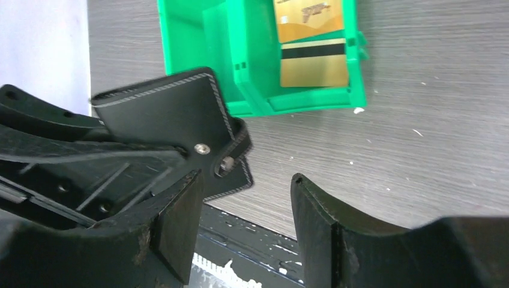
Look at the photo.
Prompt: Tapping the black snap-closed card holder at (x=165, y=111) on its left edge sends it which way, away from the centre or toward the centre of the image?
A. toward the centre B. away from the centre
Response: A

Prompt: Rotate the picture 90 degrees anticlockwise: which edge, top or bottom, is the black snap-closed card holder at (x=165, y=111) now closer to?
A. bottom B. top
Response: A

